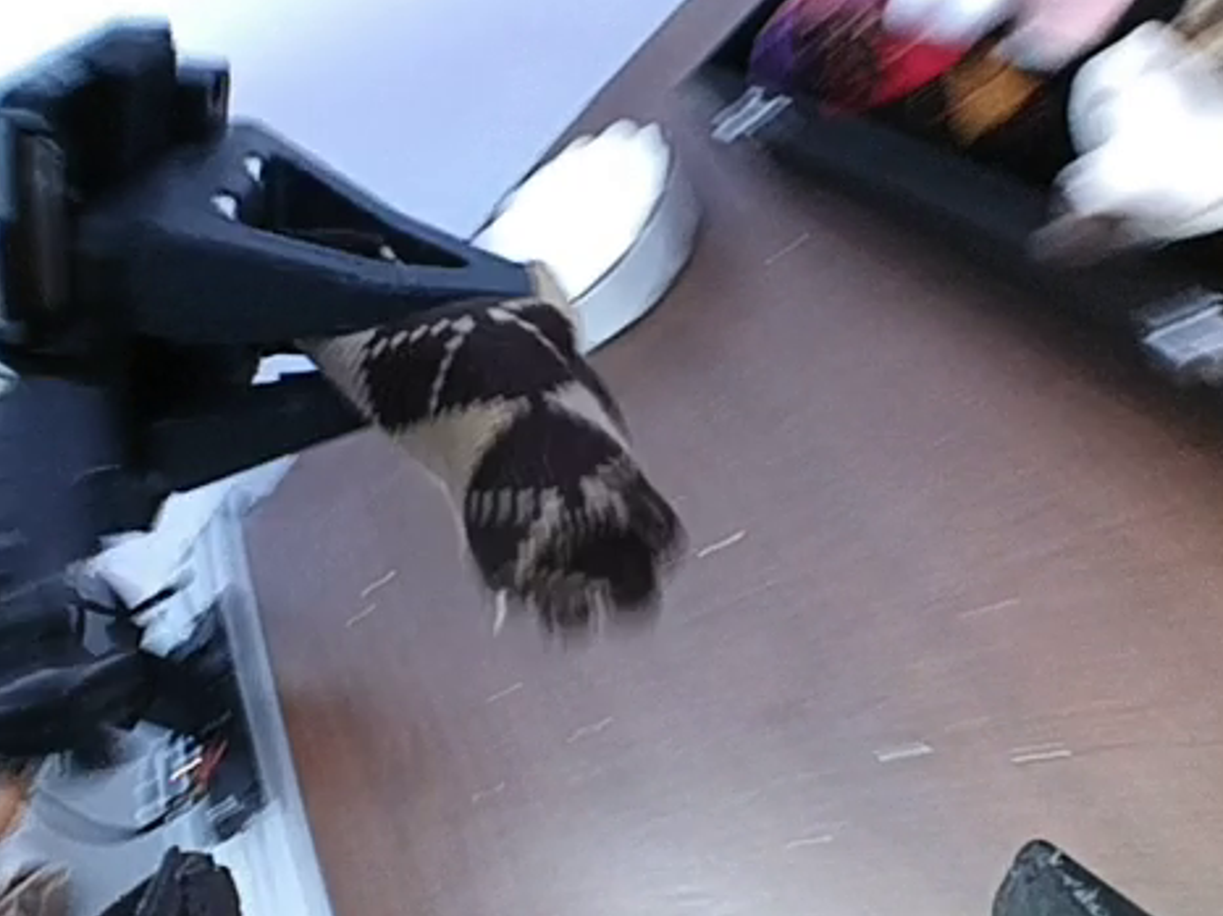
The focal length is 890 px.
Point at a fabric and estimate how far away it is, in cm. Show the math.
Position in the image: (486, 389)
Endpoints: (430, 316), (590, 626)
Span in pixels = √((590 − 430)² + (626 − 316)²) = 349 px
True span ≈ 6.0 cm
Distance = focal length × true span ÷ span in pixels = 890 × 6.0 ÷ 349 = 15.3 cm
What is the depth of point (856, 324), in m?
0.38
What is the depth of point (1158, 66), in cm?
22.9
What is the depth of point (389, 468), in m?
0.56
